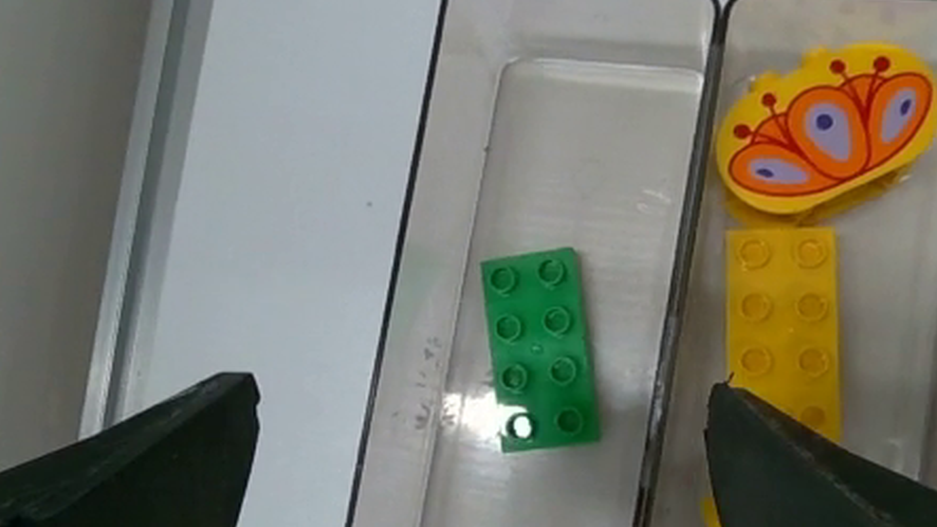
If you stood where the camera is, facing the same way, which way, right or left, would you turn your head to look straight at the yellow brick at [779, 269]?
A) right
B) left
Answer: A)
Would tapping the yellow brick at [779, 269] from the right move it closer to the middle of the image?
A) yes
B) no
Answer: A)
